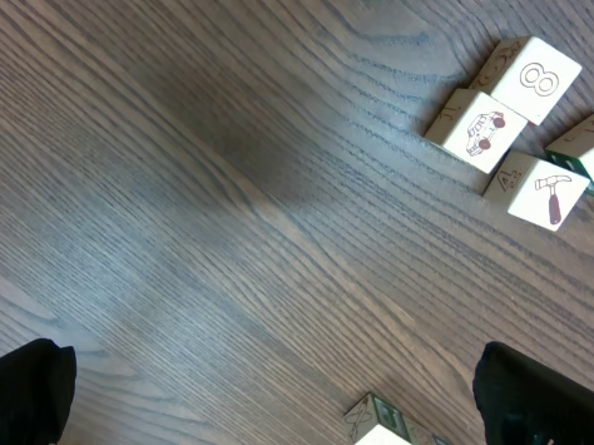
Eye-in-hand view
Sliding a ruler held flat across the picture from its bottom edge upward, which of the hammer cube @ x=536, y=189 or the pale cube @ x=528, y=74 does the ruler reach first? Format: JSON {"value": "the hammer cube"}
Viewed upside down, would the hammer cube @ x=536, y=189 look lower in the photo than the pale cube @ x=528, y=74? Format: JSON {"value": "no"}
